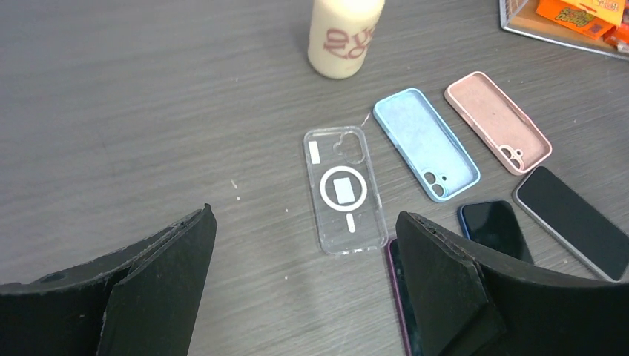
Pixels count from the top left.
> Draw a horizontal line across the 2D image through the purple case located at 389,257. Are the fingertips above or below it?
above
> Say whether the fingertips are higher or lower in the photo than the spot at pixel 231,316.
higher
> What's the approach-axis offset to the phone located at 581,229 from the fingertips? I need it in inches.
around 4.6 inches
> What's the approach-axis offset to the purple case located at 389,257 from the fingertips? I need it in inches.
around 3.0 inches
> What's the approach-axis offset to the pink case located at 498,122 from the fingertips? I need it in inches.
around 10.1 inches
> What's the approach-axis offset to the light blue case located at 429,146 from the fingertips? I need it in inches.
around 8.4 inches
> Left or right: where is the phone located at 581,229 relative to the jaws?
right
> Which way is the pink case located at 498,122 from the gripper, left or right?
right
